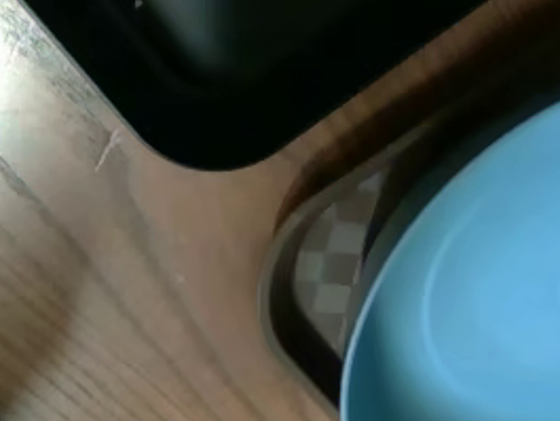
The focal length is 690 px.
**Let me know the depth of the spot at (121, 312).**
Measured from the camera, the spot at (121, 312) is 24.2 cm away.

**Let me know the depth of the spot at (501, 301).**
Measured from the camera, the spot at (501, 301) is 25.8 cm away.

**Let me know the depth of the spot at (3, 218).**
Measured from the camera, the spot at (3, 218) is 22.2 cm away.

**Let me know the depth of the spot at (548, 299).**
Measured from the camera, the spot at (548, 299) is 26.1 cm away.

